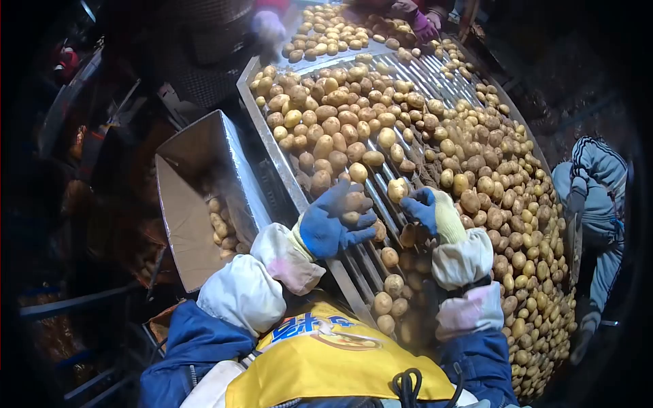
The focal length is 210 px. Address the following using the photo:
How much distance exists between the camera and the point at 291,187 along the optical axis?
417mm

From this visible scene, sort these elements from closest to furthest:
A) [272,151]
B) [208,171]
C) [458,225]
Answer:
[458,225] → [272,151] → [208,171]

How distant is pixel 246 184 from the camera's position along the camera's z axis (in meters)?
0.446

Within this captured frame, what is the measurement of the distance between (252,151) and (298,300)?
1.977 ft

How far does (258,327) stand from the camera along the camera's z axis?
0.899 ft

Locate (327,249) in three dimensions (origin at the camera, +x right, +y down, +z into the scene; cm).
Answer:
(0.7, 6.7, 33.6)

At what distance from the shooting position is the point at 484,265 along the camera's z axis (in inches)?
9.60

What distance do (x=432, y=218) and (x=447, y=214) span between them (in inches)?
1.18

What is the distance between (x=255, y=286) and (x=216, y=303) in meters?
0.063

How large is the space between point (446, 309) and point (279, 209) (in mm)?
605

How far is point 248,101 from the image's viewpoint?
1.477 feet

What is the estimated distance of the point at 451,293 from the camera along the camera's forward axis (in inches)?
11.16

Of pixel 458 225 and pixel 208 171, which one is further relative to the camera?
pixel 208 171

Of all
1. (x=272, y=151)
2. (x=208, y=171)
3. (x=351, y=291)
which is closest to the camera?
(x=351, y=291)

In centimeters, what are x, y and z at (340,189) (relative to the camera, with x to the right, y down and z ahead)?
(2.8, -3.1, 33.5)

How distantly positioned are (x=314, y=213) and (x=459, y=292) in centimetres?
27.6

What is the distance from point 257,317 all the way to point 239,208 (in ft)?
0.848

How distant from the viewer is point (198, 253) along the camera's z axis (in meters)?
0.515

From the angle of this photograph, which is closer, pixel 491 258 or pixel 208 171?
pixel 491 258

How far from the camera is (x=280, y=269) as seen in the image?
28.2cm

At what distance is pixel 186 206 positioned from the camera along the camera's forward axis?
0.544 m

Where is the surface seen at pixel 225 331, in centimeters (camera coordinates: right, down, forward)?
(-12.3, 15.6, 21.0)

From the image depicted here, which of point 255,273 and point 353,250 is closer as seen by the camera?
point 255,273
